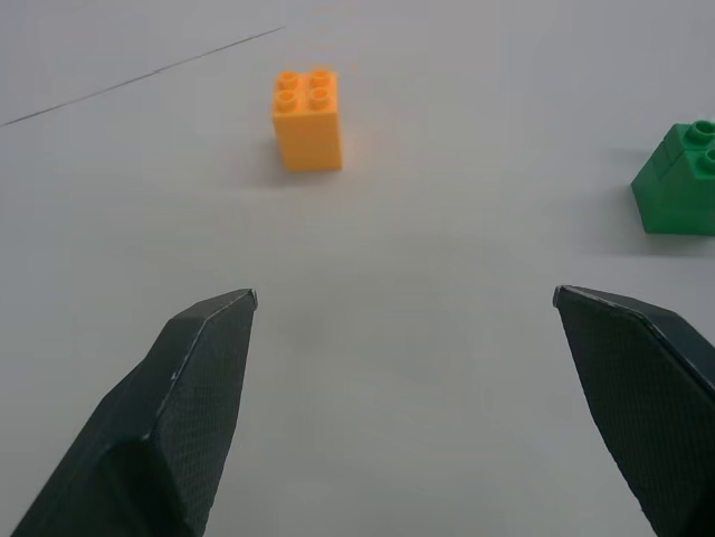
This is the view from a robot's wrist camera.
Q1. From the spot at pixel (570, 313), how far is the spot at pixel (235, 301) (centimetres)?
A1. Around 7.0 centimetres, point to point.

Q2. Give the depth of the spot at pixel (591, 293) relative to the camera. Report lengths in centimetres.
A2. The camera is 8.9 centimetres from the spot at pixel (591, 293).

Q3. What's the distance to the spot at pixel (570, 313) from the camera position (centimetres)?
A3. It's about 9.4 centimetres away.

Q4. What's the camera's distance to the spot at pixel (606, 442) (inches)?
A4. It's roughly 3.2 inches from the lens.

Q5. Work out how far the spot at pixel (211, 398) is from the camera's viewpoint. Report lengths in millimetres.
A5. Looks like 71 millimetres.

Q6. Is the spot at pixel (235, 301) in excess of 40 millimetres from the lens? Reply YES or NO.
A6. YES.

